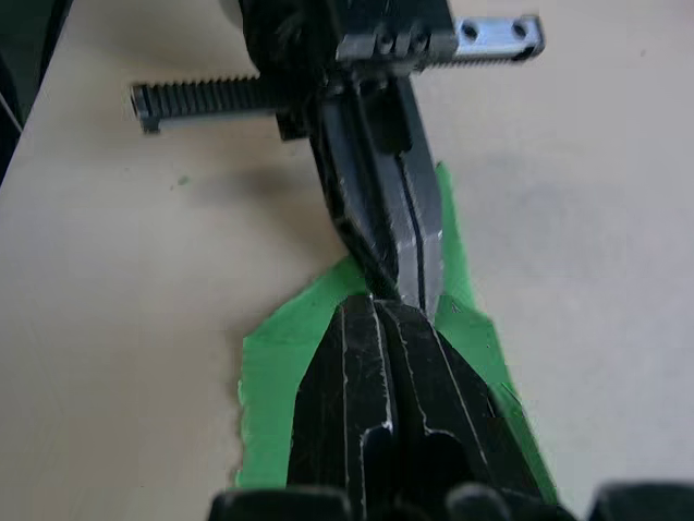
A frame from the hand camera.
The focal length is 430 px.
Question: Tell me which of pixel x=677, y=247 and pixel x=231, y=217 is more distant from the lens.
a. pixel x=677, y=247 b. pixel x=231, y=217
Answer: a

Question: Need the closer of pixel x=61, y=143 and the sheet near x=272, y=360 to the camera.
a. pixel x=61, y=143 b. the sheet near x=272, y=360
Answer: b

Question: What depth would a depth sensor at the camera report for pixel x=124, y=257?
a. 13 cm b. 8 cm c. 5 cm d. 3 cm
Answer: a

Question: Which is farther away in this picture, pixel x=159, y=488 or pixel x=94, y=238?
a. pixel x=159, y=488 b. pixel x=94, y=238
Answer: b

Question: Checking: how far is pixel x=71, y=223 from my camera right now?
a. 25 cm b. 7 cm c. 13 cm d. 49 cm
Answer: c

